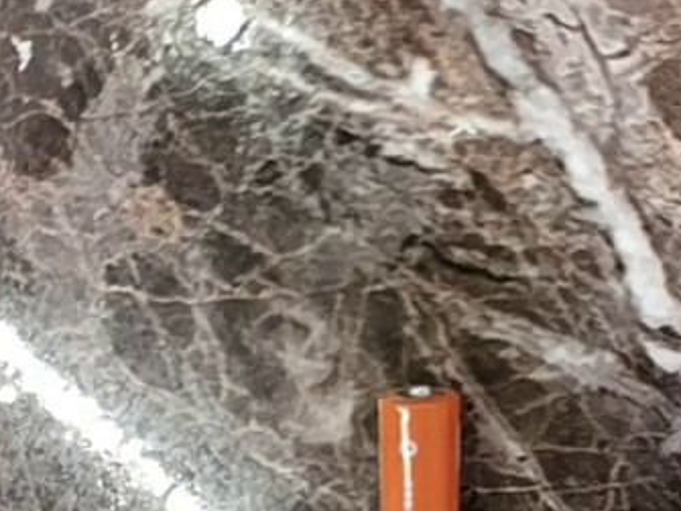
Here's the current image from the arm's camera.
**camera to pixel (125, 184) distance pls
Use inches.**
3.9 inches.

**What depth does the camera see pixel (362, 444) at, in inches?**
3.7 inches.

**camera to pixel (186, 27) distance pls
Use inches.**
3.8 inches.

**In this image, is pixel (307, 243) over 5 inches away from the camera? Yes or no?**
No.

